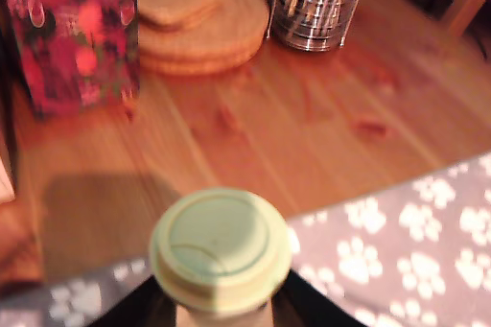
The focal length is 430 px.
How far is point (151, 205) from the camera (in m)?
0.33
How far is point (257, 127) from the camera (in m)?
0.39
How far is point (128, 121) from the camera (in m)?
0.39
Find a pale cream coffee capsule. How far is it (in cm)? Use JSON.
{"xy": [220, 247], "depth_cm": 10.4}
